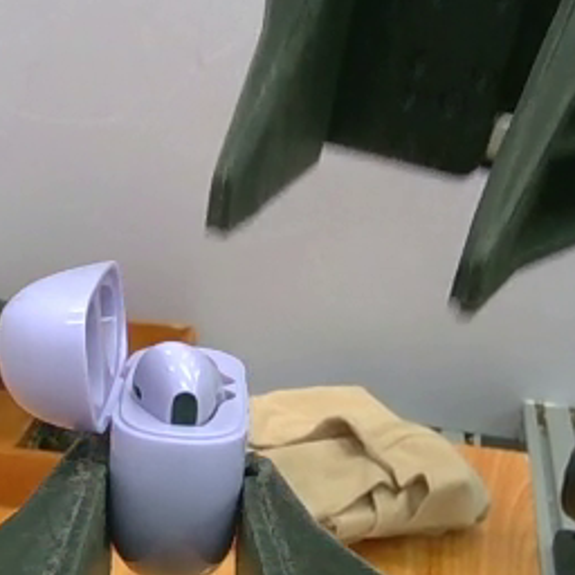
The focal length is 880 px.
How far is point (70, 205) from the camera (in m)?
0.876
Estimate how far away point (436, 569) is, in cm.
60.2
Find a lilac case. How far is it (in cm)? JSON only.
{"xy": [70, 371], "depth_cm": 12.5}
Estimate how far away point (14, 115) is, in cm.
85.6
